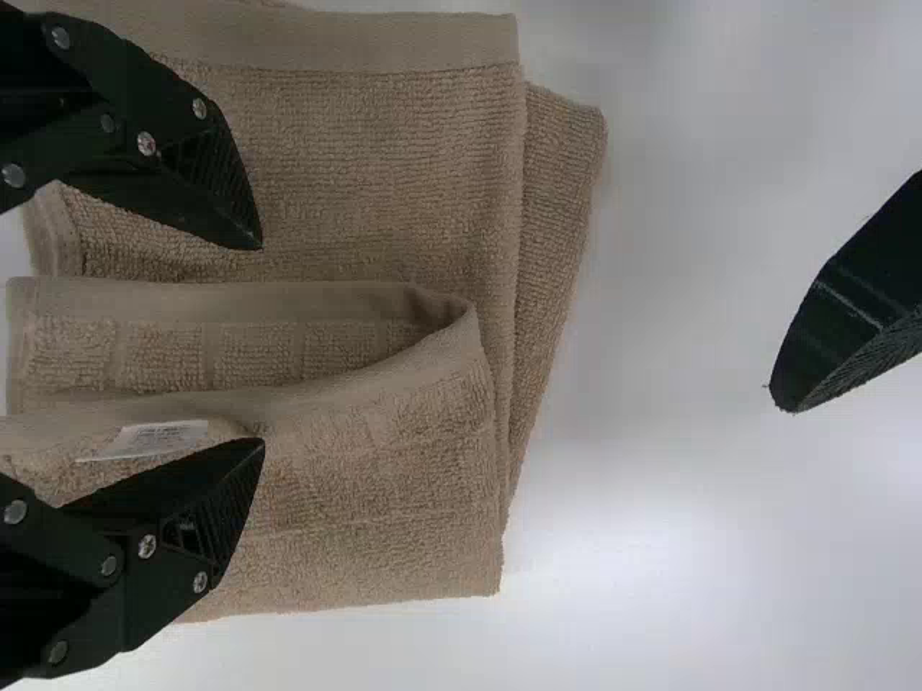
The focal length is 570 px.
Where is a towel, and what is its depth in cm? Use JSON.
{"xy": [408, 161], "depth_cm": 22.2}
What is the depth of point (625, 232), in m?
0.262
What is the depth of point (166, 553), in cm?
12.6
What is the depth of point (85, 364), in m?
0.202
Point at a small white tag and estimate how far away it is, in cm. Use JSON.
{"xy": [162, 438], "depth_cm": 19.5}
